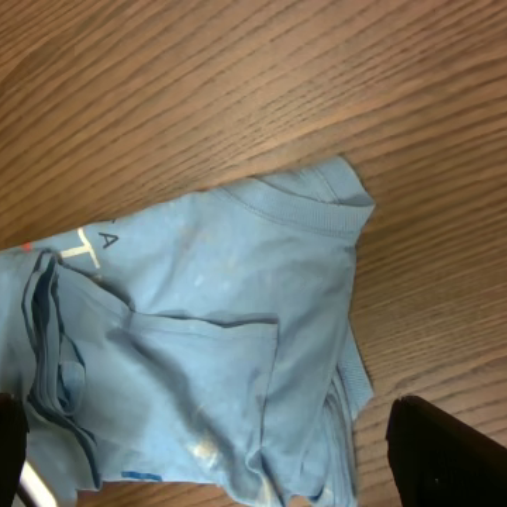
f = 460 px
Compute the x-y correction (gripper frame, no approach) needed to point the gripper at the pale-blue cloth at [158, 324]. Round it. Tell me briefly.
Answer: Move 3 centimeters to the left and 10 centimeters down.
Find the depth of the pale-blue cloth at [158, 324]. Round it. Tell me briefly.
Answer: Somewhere near 30 centimeters.
